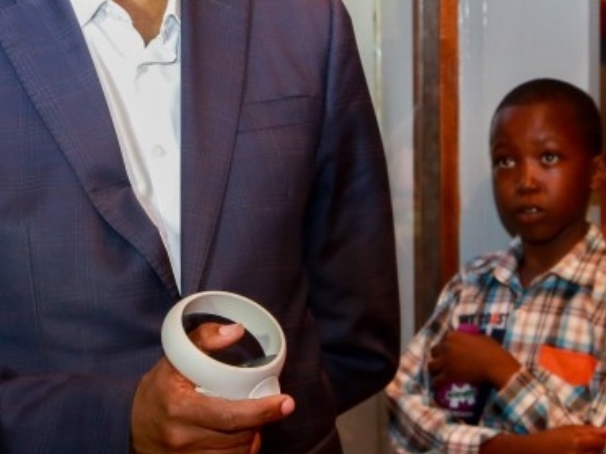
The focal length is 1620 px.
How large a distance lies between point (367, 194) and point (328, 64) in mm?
167

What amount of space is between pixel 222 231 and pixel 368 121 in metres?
0.32

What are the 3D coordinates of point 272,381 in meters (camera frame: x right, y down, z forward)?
(-0.03, 0.15, 1.53)

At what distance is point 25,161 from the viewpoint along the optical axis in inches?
66.4

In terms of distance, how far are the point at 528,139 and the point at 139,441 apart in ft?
4.52

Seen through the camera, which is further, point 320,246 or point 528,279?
point 528,279

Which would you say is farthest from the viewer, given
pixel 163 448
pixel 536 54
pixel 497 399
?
pixel 536 54

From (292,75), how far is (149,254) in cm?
31

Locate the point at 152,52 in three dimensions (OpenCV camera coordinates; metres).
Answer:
(-0.17, -0.20, 1.81)

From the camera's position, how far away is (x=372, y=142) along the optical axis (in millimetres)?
1980

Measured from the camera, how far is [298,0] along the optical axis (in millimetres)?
1944

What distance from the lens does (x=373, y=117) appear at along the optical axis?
6.56ft

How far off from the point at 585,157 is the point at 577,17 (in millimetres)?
475

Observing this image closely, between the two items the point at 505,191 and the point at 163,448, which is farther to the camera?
the point at 505,191

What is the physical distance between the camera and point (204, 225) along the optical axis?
1.72 metres

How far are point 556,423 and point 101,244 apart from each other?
1102 mm

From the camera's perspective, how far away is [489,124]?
311 centimetres

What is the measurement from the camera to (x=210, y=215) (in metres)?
1.73

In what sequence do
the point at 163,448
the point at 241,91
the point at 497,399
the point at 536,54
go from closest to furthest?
the point at 163,448, the point at 241,91, the point at 497,399, the point at 536,54

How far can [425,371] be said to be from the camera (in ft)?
9.16

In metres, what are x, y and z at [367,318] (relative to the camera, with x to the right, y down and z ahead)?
(0.08, 0.11, 1.98)

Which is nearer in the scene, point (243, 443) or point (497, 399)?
point (243, 443)

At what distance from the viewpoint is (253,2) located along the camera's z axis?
189 cm
